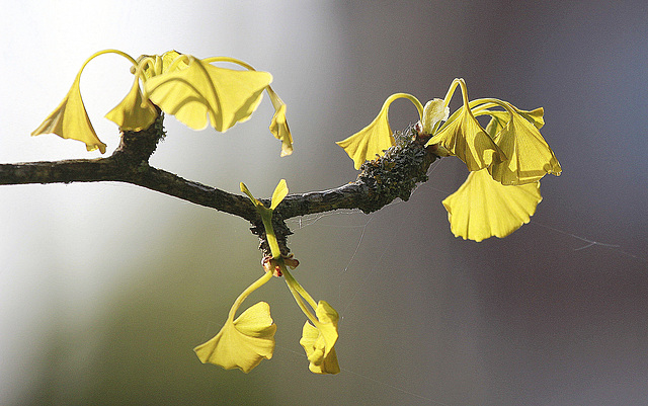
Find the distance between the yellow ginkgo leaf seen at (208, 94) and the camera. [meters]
0.174 meters
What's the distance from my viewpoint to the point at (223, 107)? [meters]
0.174 meters
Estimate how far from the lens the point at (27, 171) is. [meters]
0.179 meters
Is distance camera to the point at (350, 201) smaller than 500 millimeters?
yes
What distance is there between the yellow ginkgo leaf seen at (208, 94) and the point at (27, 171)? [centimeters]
6.2 centimeters
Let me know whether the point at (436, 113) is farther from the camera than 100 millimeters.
yes
